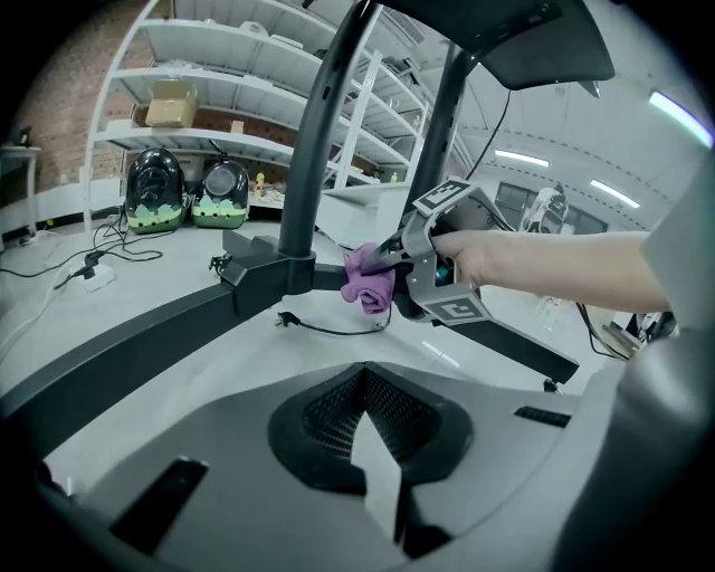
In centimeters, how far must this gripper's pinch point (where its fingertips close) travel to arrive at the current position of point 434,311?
7.9

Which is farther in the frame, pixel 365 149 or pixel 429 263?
pixel 365 149

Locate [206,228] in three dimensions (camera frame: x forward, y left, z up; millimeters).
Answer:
(761, 893, 313)

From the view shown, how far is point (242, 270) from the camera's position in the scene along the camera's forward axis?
0.163 metres

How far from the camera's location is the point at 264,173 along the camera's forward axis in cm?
147.7

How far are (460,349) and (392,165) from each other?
2.543 metres

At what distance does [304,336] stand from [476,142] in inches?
206.80

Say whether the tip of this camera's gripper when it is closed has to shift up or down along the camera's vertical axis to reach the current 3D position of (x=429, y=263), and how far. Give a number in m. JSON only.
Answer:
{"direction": "up", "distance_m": 0.071}

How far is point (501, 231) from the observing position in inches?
5.07

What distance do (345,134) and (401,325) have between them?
1.974 meters

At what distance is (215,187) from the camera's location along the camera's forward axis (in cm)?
67.3

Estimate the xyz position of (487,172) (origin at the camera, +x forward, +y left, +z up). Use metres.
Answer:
(3.916, -3.973, 3.388)

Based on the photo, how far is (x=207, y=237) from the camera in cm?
63.8

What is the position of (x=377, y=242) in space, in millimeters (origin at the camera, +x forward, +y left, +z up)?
(838, -91, 198)

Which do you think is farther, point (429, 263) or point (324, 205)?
point (324, 205)

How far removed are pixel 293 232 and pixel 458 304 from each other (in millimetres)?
218

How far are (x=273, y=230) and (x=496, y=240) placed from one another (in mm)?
1202

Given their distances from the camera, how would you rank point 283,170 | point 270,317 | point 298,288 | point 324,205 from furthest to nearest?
point 283,170 → point 324,205 → point 270,317 → point 298,288

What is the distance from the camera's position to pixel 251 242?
28.5 cm

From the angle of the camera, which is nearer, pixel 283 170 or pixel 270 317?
pixel 270 317

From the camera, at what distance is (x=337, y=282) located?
286 millimetres

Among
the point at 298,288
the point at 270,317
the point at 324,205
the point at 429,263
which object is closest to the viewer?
the point at 429,263

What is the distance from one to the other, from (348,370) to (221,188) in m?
1.105

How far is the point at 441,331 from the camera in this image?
406 mm

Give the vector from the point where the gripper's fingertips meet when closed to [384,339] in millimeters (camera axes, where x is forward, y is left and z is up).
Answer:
(223, -45, -64)

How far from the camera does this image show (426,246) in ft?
0.505

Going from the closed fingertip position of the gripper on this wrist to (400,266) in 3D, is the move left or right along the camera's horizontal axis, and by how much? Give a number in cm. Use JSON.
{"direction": "right", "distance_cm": 4.8}
